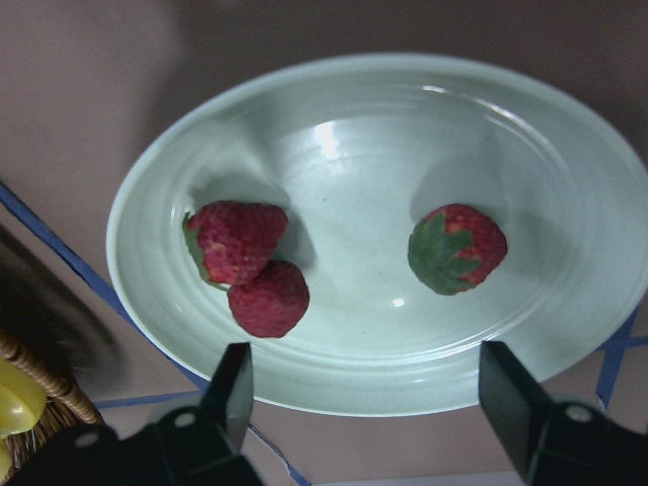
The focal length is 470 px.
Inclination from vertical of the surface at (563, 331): 60 deg
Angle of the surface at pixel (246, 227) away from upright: 17 deg
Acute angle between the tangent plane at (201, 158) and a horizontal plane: 32 deg
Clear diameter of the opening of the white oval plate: 18.9cm
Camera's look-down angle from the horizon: 43 deg
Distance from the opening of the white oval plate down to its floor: 2.1cm
